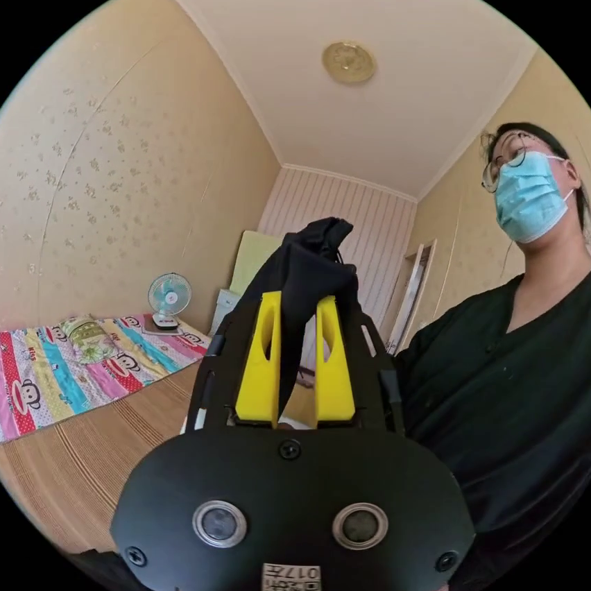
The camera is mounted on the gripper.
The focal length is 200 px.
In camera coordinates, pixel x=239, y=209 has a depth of 287 cm.
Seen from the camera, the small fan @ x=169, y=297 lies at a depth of 161 cm.
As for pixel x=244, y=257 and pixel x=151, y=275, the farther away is pixel x=244, y=257.
